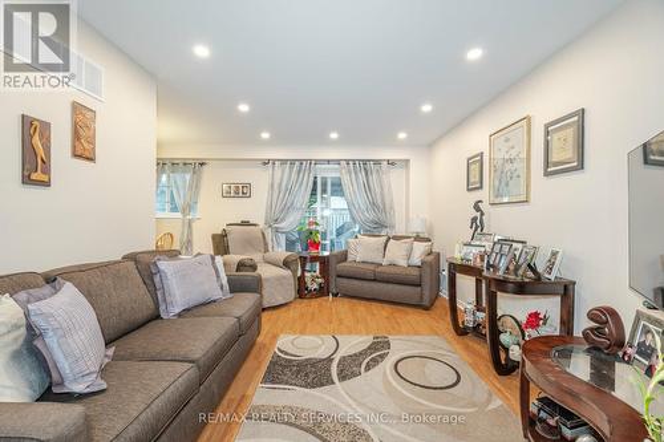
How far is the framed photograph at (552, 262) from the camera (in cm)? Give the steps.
Edge pixels: (559, 249), (546, 278)
Real span ~ 24.0 cm
Span in the image = sqrt((559 - 546)**2 + (278 - 249)**2) = 32 px
Focal length ~ 280 px
Depth = focal length * real span / span in the image = 280 * 24.0 / 32 = 210.0 cm
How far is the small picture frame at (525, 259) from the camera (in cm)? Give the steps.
Edge pixels: (531, 245), (522, 277)
Real span ~ 26.2 cm
Span in the image = sqrt((531 - 522)**2 + (277 - 245)**2) = 33 px
Depth = focal length * real span / span in the image = 280 * 26.2 / 33 = 222.3 cm
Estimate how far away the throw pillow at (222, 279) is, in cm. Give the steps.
Edge pixels: (216, 255), (226, 298)
Real span ~ 38.2 cm
Span in the image = sqrt((226 - 216)**2 + (298 - 255)**2) = 44 px
Depth = focal length * real span / span in the image = 280 * 38.2 / 44 = 243.1 cm
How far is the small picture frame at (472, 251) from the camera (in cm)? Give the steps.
Edge pixels: (459, 251), (486, 251)
Real span ~ 26.9 cm
Span in the image = 486 - 459 = 27 px
Depth = focal length * real span / span in the image = 280 * 26.9 / 27 = 279.0 cm
